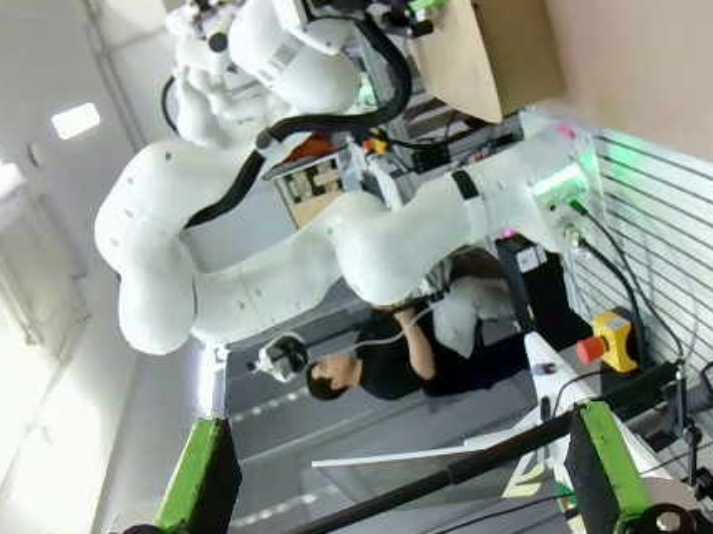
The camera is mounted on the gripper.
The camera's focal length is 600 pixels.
Query: Along the optical axis, what's the offset from the spot at pixel column 674, row 367 to the spot at pixel column 574, row 271 (meters)?
Result: 0.465 meters
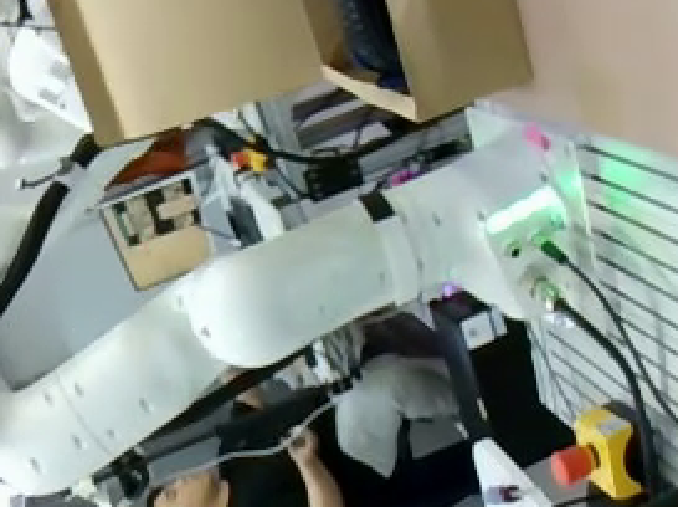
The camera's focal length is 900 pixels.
Query: Along the optical axis, what's the offset from the spot at pixel column 50, row 468 to the spot at pixel column 381, row 388 (meters)?
Result: 1.956 meters
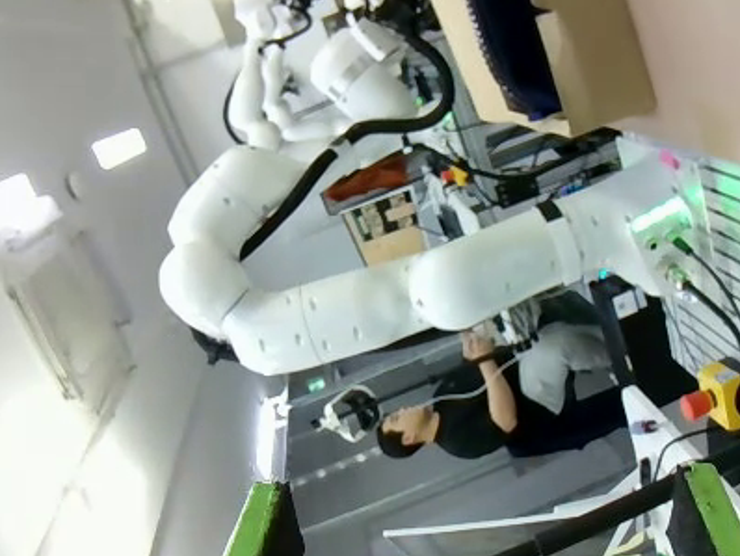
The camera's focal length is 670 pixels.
Query: Along the optical axis, what's the offset from the spot at pixel column 207, row 495 to the spot at pixel column 315, row 478 (meters)?
Result: 1.126 meters
